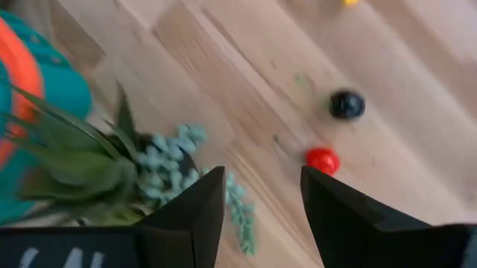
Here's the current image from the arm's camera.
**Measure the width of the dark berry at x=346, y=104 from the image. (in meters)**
Something like 0.024 meters.

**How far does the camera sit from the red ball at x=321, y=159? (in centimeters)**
18.4 centimeters, roughly.

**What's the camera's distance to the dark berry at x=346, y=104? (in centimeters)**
Roughly 16.7 centimeters.

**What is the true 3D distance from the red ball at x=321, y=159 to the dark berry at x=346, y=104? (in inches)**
Straight line: 1.8 inches.

